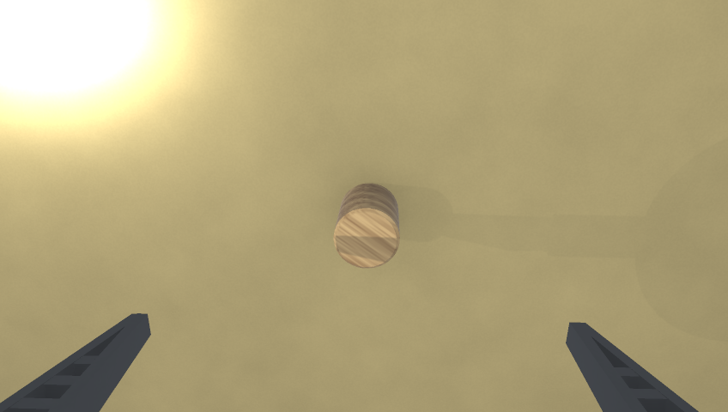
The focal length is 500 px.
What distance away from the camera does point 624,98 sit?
0.182m

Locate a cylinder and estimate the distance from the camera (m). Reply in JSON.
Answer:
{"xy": [367, 227], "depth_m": 0.172}

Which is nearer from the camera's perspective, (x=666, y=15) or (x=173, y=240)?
(x=666, y=15)

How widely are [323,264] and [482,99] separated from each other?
9.4cm

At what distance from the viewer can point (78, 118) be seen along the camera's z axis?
194mm

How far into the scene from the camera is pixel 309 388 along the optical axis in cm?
23.6

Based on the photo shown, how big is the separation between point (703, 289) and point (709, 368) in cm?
4.2

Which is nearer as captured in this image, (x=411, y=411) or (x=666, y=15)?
(x=666, y=15)

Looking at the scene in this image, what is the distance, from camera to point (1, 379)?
24.3 centimetres

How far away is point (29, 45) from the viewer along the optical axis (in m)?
0.184

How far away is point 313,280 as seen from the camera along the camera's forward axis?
0.215 meters

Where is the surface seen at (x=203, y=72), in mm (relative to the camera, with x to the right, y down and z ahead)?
(-60, -50, 185)

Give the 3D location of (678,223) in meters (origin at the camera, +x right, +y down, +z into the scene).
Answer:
(0.126, 0.007, 0.198)

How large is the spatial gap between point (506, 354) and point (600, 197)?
81 mm

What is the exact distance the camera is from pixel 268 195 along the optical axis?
20.2cm

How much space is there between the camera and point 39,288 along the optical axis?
0.223 m

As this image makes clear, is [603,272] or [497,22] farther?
[603,272]

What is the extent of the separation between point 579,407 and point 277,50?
0.683 ft
